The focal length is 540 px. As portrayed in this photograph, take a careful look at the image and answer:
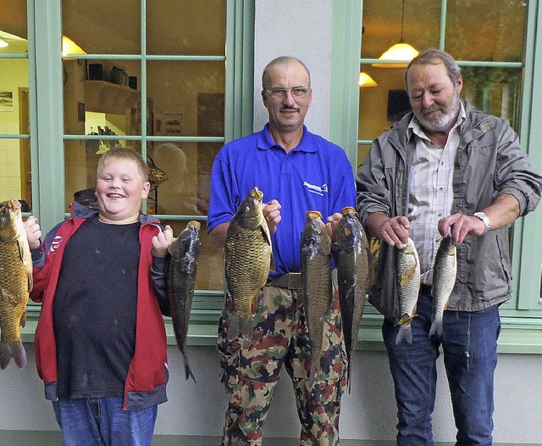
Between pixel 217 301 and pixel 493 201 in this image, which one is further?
pixel 217 301

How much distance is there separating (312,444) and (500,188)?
169cm

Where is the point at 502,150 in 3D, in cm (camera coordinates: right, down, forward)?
(121, -38, 284)

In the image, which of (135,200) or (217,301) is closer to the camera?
(135,200)

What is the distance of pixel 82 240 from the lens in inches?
103

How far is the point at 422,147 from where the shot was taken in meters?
2.95

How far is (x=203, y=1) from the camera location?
3.66m

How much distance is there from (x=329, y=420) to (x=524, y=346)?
151 cm

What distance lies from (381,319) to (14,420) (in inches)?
104

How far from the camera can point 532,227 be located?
357 cm

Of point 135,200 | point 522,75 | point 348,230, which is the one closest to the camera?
point 348,230

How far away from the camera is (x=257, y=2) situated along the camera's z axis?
341 cm

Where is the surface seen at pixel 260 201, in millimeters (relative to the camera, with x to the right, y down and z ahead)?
(-42, -85, 2135)

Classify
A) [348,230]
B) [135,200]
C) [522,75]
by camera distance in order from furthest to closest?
[522,75] → [135,200] → [348,230]

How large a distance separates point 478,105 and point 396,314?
1651mm

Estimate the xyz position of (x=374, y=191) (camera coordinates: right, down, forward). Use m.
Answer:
(0.57, -0.17, 2.96)

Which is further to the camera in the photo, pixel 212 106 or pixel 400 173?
pixel 212 106

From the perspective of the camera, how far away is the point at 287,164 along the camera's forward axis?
9.45 ft

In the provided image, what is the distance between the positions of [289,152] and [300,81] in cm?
37

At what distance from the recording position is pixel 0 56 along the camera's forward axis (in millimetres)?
3748

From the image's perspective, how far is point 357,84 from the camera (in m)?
3.58

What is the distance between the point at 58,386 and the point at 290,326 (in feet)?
3.84

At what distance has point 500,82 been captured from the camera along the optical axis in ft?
11.9
